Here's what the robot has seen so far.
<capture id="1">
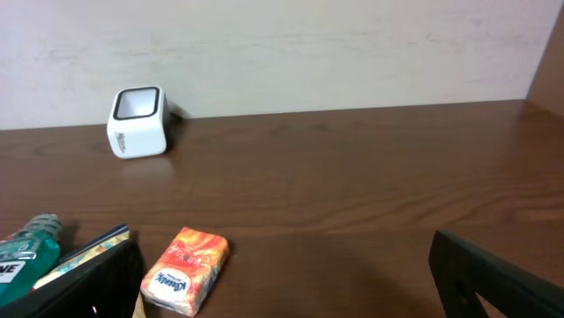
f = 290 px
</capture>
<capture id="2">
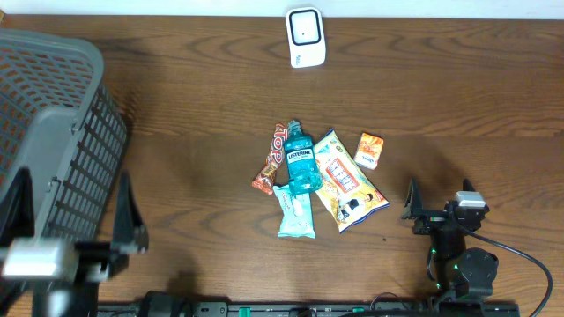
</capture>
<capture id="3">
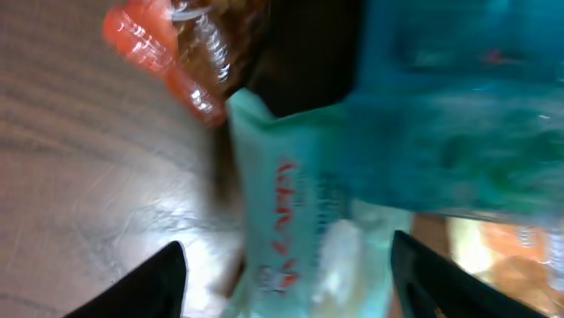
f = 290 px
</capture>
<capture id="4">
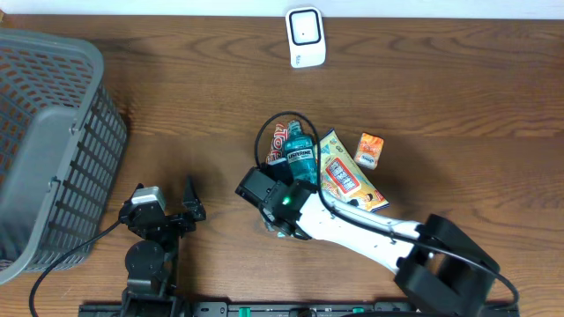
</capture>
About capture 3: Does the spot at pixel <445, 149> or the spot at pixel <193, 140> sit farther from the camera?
spot at pixel <193, 140>
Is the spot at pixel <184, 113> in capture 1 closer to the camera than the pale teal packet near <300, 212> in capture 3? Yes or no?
no
